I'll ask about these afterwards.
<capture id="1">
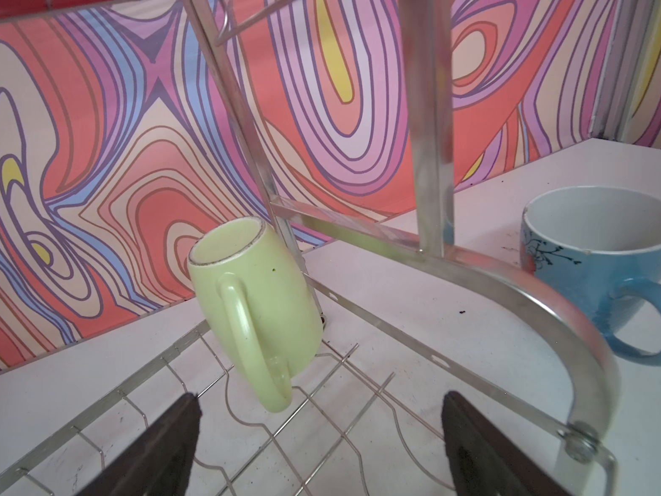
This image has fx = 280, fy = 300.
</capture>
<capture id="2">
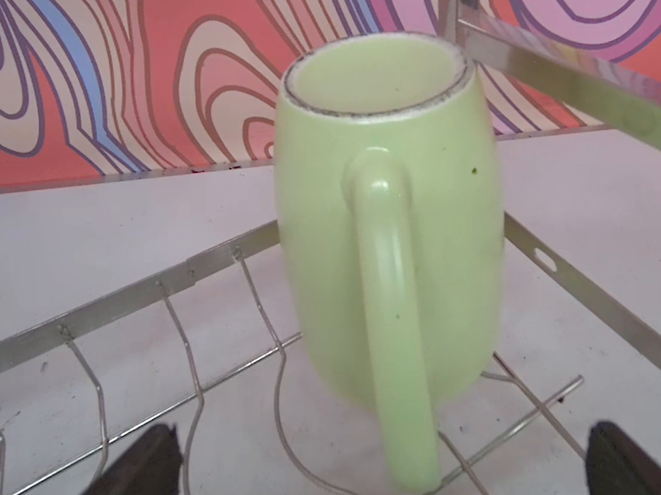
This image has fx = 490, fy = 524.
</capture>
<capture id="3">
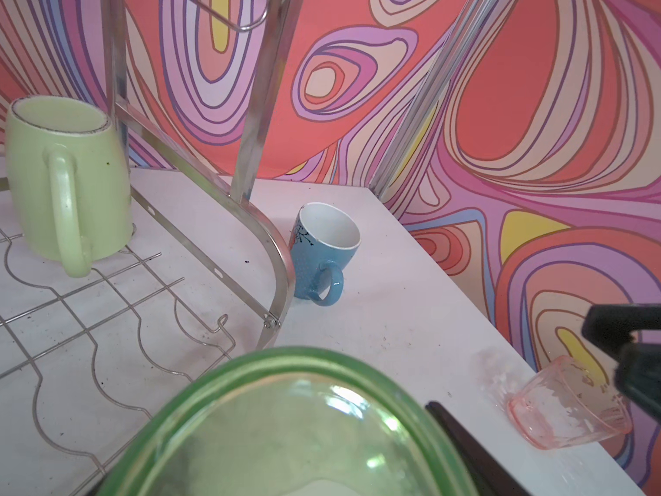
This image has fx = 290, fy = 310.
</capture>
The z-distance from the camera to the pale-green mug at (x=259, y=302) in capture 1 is 18.3 centimeters.
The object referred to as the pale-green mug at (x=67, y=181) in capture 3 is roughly 12.6 centimeters long.
